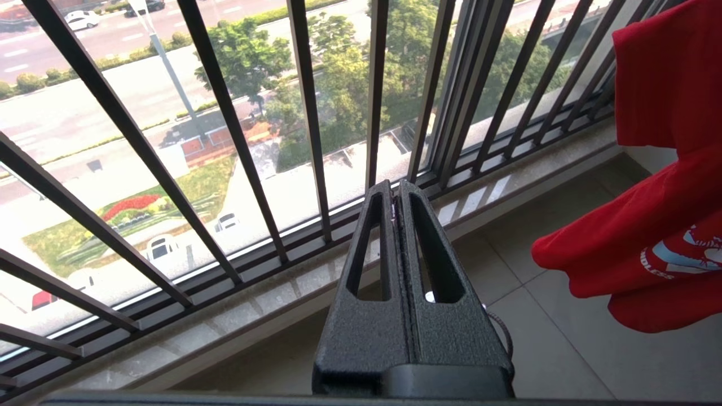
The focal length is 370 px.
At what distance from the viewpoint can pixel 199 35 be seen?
1.527ft

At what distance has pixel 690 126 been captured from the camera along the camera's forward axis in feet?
1.17

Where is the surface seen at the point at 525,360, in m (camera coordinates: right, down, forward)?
(0.530, 0.484, 1.153)

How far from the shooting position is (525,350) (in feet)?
3.83

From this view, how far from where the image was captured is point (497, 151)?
1.14m

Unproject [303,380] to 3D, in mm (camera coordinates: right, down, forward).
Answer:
(-161, 504, 1071)

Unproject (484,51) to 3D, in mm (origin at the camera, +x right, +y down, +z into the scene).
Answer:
(257, -318, 741)

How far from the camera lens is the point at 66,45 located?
410mm

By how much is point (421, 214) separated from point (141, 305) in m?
0.86

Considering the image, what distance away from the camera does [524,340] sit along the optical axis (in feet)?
3.90

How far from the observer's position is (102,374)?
78.8 centimetres

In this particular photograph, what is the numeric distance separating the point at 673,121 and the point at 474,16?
1.502 ft

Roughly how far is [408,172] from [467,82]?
0.26 meters

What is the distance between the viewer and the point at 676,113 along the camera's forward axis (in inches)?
14.12

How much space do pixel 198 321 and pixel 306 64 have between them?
635mm

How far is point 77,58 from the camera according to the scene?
1.382 feet
